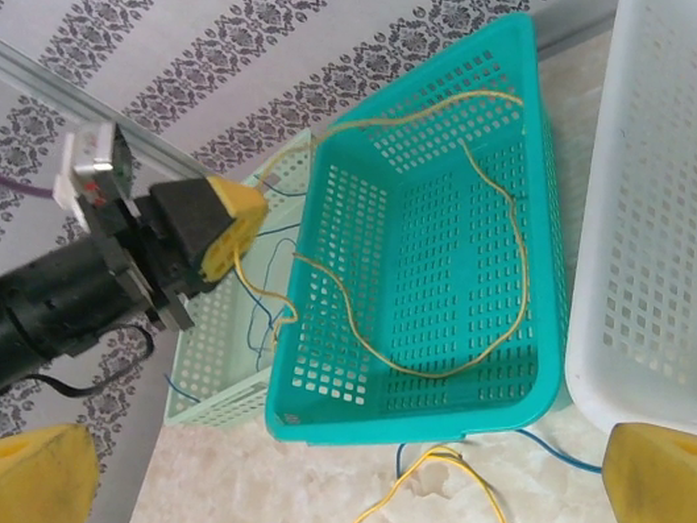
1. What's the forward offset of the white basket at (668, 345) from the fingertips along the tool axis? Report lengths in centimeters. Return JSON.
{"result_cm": 18.4}
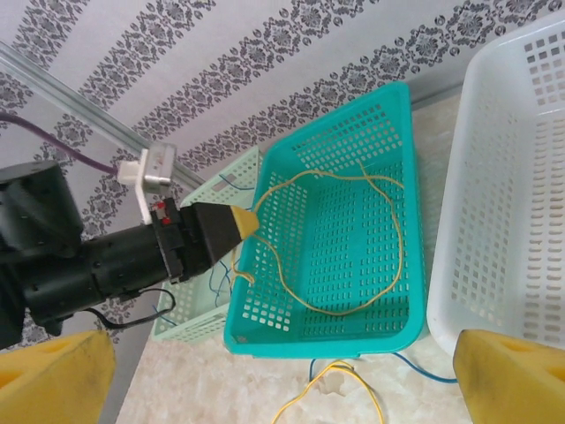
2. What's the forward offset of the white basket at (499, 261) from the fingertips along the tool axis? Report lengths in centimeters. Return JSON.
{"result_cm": 21.8}
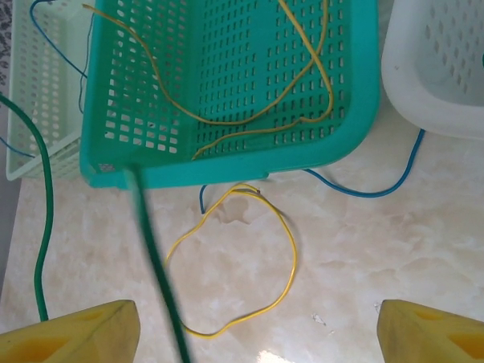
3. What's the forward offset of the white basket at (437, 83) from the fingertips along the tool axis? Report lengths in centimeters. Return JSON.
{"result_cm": 10.1}
